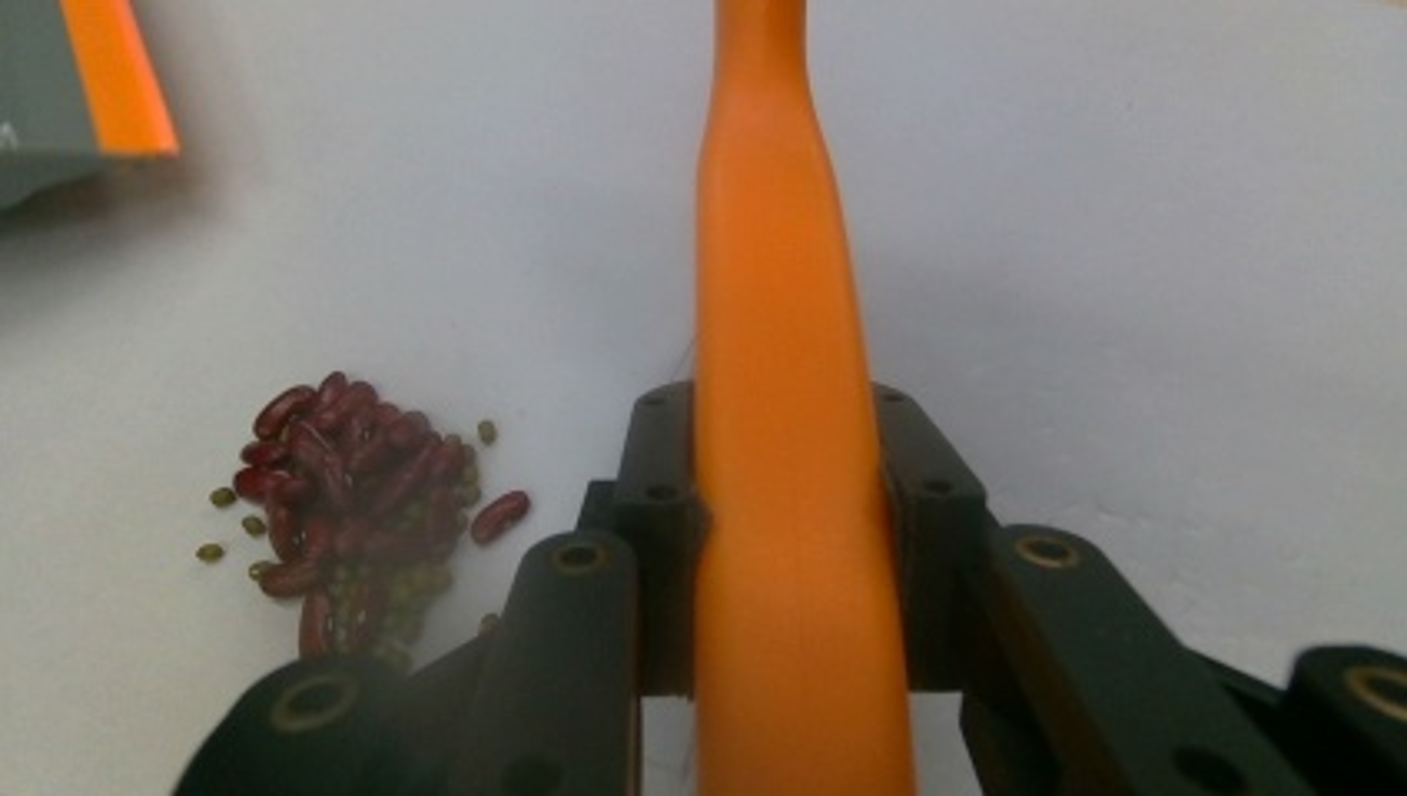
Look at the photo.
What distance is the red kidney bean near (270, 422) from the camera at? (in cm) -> 17.5
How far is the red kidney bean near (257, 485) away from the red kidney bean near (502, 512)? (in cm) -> 5.9
